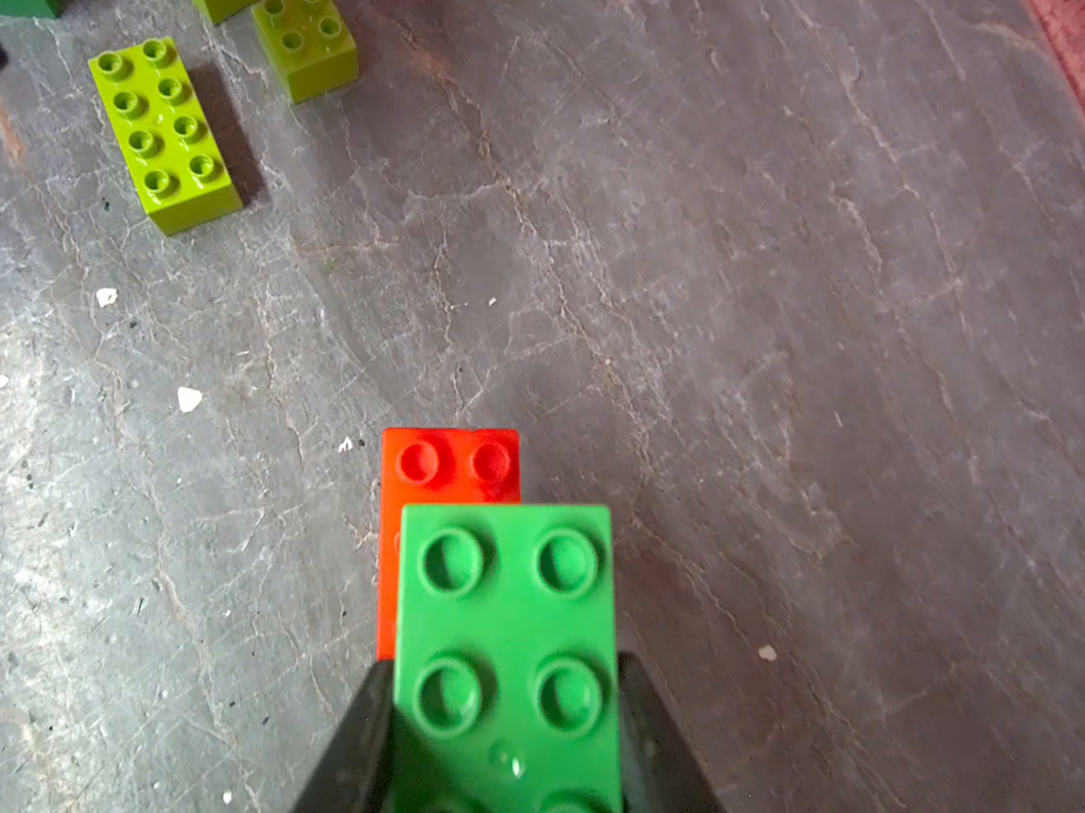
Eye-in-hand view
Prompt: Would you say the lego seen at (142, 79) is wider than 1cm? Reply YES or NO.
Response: YES

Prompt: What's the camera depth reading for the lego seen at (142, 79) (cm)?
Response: 22.3

